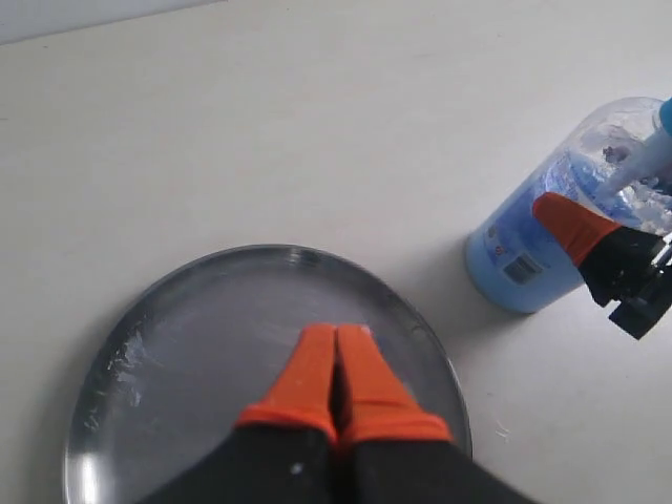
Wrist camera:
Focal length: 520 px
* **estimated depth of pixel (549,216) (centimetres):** 31.4
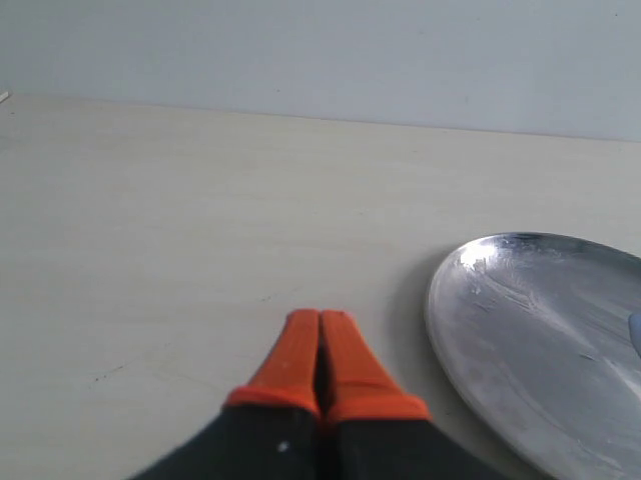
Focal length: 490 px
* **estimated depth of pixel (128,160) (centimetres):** 51.2
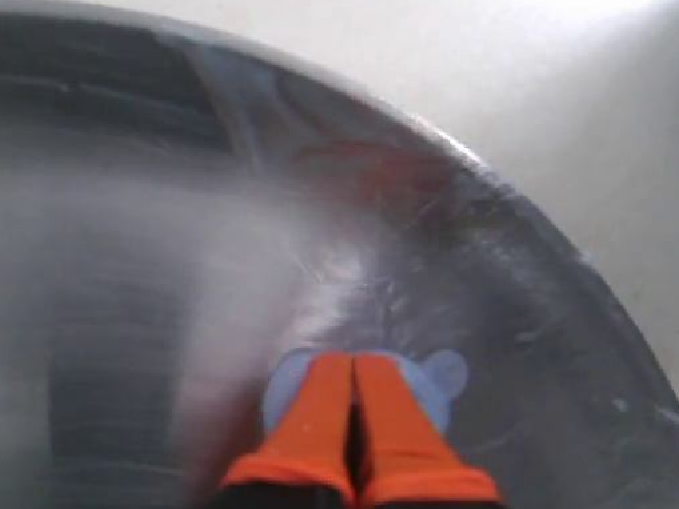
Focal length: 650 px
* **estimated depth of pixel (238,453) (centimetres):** 12.1
